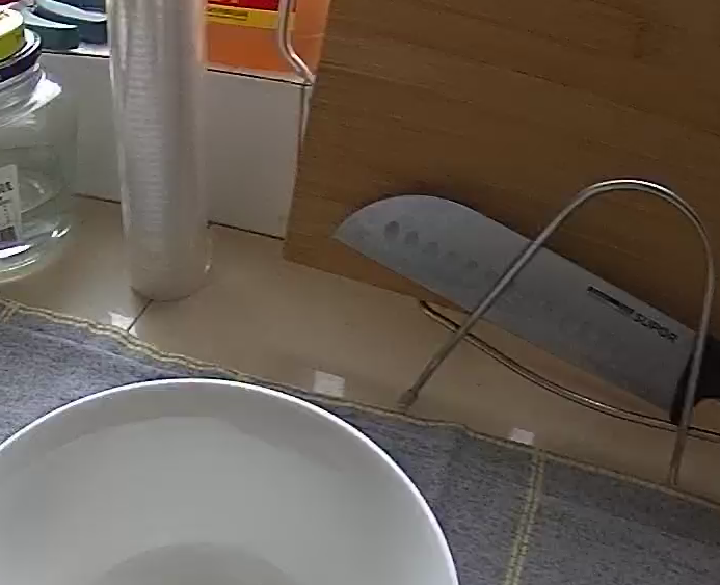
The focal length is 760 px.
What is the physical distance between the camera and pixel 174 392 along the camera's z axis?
14.8cm

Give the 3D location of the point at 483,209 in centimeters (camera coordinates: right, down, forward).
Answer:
(5.6, -3.8, 34.7)

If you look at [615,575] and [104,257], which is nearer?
[615,575]

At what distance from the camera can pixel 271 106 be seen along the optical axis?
1.438ft

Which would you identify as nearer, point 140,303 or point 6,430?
point 6,430

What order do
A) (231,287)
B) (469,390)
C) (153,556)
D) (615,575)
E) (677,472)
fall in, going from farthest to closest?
(231,287) → (469,390) → (677,472) → (615,575) → (153,556)

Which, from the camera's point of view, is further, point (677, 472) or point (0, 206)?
point (0, 206)

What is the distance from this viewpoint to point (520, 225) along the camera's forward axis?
0.34 metres

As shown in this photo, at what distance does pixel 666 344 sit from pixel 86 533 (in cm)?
27.0

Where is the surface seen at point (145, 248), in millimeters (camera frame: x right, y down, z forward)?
(-117, -26, 416)

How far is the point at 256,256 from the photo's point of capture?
476 mm

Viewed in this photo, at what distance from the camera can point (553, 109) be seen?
327 mm

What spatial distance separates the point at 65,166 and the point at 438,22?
237 millimetres

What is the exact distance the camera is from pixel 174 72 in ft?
1.16

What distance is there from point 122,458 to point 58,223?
340mm

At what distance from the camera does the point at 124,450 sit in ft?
0.49

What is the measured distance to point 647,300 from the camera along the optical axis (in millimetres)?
333

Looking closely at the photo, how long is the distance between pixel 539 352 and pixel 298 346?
134 millimetres

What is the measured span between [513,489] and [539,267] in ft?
0.34

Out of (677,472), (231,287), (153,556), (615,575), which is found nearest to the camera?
(153,556)

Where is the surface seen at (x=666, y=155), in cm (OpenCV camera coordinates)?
(13.4, -6.4, 31.9)

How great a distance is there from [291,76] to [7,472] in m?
0.34

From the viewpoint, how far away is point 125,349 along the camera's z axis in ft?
1.28
